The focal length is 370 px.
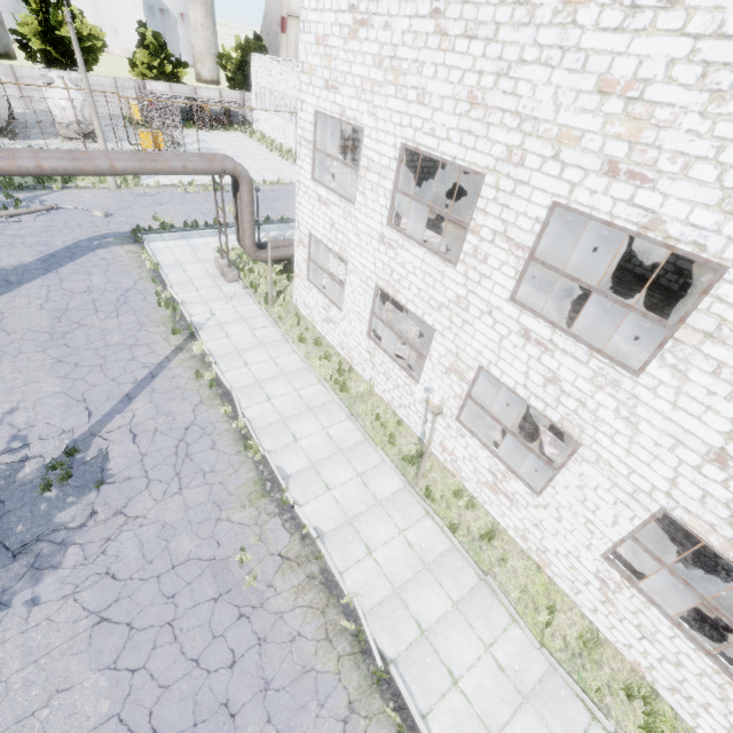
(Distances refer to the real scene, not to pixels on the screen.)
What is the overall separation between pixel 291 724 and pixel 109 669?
355 centimetres

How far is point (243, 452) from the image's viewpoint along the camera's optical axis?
10844 mm

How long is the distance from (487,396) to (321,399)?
621cm

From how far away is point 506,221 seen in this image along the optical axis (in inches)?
301

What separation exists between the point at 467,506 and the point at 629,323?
7.03 metres

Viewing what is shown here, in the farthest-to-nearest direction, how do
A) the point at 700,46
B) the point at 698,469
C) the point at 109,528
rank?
the point at 109,528 > the point at 698,469 > the point at 700,46

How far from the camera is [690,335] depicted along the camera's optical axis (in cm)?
571

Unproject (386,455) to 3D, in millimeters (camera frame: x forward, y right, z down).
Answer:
(11547, 631, 2797)

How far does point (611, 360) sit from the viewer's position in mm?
6789

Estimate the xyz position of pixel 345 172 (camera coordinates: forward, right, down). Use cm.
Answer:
(1478, -85, -783)

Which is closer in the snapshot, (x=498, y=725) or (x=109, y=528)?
(x=498, y=725)

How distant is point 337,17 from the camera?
994cm

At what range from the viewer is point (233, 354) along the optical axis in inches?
555

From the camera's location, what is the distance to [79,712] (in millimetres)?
6379

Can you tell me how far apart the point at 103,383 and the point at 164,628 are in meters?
8.07

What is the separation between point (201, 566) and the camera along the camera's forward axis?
27.5 feet

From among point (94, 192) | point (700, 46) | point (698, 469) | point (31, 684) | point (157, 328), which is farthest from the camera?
point (94, 192)

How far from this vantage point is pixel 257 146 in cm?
4212

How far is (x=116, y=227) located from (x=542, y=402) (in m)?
23.9

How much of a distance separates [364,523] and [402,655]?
2.90 m

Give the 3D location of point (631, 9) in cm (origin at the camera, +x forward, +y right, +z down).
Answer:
(522, 378, -508)

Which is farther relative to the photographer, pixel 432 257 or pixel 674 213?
pixel 432 257

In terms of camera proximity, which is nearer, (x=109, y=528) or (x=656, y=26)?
(x=656, y=26)
